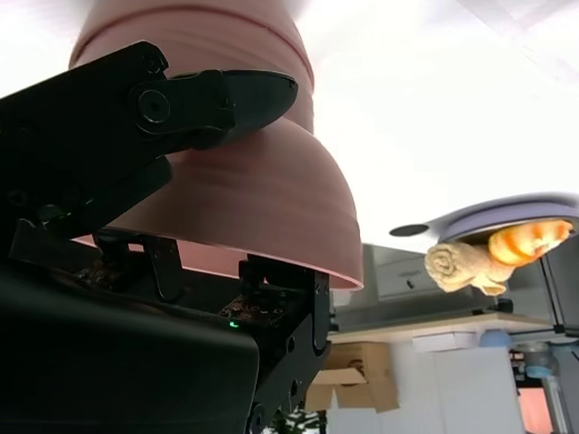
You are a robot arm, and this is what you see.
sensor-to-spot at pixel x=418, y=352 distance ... 2056 mm
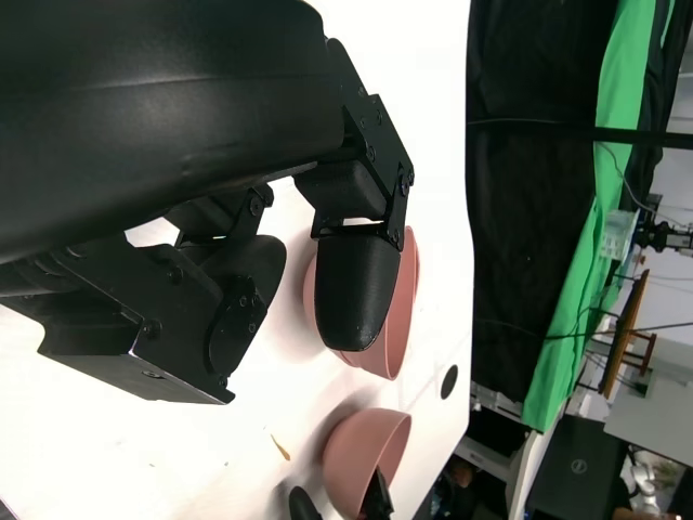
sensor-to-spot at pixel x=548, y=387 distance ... 1053 mm
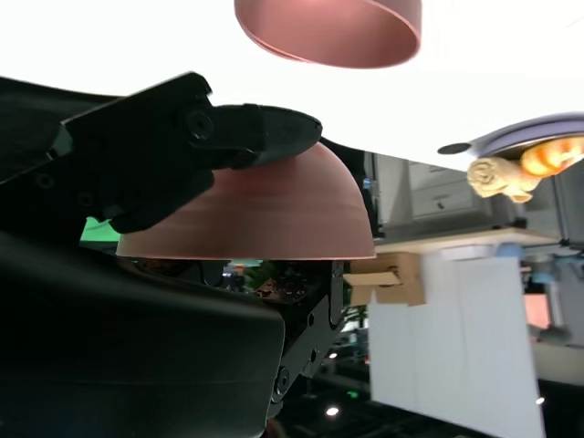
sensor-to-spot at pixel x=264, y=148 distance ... 101 mm
